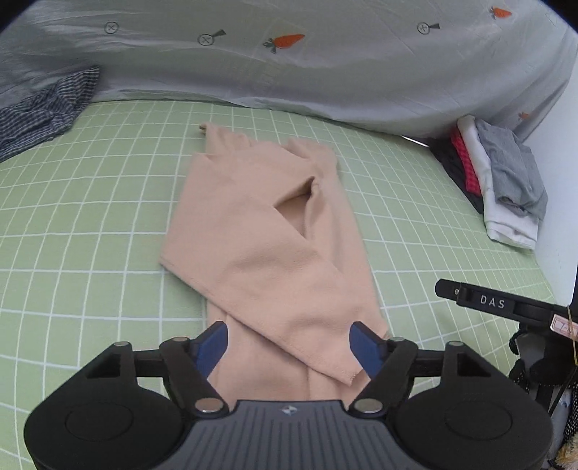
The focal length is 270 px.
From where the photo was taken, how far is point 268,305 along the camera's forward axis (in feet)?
0.744

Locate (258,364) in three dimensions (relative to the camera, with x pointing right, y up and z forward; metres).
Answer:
(-0.023, -0.076, 0.194)

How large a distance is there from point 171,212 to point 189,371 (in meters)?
0.244

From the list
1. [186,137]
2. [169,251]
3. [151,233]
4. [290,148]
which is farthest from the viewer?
[290,148]

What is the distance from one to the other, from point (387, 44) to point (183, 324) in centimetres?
56.5

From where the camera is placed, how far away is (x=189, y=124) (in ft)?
1.261

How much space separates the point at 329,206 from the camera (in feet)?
0.960

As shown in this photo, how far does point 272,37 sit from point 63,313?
512 mm

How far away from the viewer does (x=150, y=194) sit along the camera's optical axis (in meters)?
0.283

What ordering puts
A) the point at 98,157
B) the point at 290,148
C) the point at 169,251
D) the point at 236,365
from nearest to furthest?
the point at 236,365 → the point at 169,251 → the point at 98,157 → the point at 290,148

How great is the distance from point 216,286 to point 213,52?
436 mm

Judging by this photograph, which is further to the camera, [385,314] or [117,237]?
[385,314]

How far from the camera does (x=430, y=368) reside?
8.3cm

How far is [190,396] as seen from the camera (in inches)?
2.50

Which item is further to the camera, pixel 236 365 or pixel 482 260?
pixel 482 260

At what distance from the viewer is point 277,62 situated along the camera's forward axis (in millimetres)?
402

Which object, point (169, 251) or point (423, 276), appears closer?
point (169, 251)

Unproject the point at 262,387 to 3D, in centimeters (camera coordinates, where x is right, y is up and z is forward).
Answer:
(-1.9, -9.1, 18.6)

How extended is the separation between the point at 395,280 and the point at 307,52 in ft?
1.404

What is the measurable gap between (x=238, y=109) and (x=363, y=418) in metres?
0.531

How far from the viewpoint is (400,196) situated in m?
0.433

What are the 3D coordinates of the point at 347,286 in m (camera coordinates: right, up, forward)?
(0.061, -0.023, 0.273)

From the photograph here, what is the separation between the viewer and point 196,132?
14.71 inches
